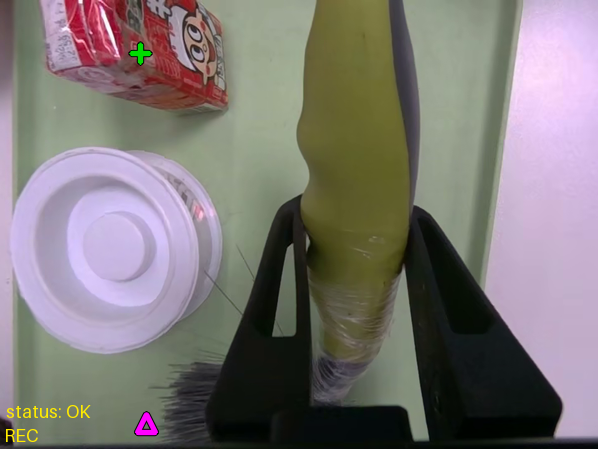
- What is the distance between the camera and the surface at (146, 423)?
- Roughly 25.8 cm.
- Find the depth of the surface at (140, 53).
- Roughly 15.0 cm.
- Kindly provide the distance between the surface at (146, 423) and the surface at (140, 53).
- I'd say 22.0 cm.
